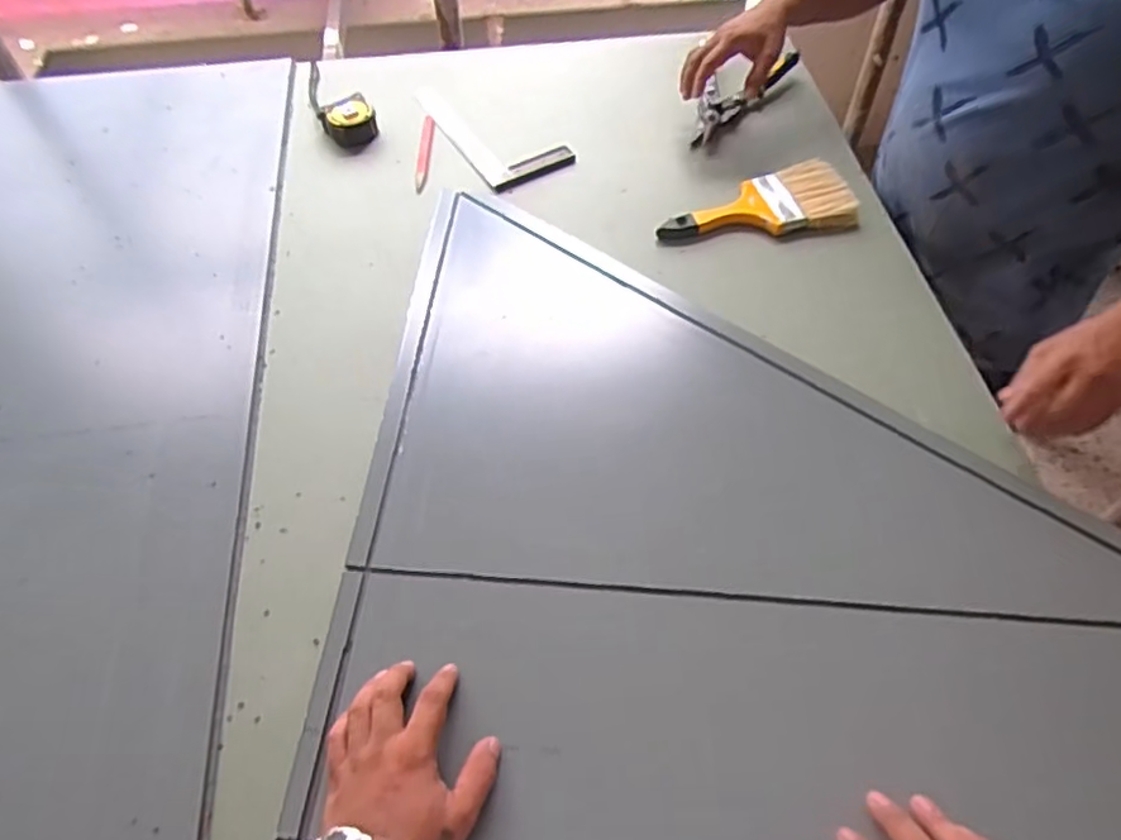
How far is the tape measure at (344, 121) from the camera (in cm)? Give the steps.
Edges: (324, 131), (375, 111)
Actual size across the line of sight ~ 7.4 cm
Apparent size = sqrt((375 - 324)**2 + (131 - 111)**2) = 55 px
Focal length ~ 740 px
Distance = focal length * actual size / apparent size = 740 * 7.4 / 55 = 99.6 cm
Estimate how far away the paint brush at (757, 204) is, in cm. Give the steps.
Edges: (656, 229), (858, 209)
Actual size across the line of sight ~ 25.1 cm
Apparent size = sqrt((858 - 656)**2 + (229 - 209)**2) = 203 px
Distance = focal length * actual size / apparent size = 740 * 25.1 / 203 = 91.5 cm
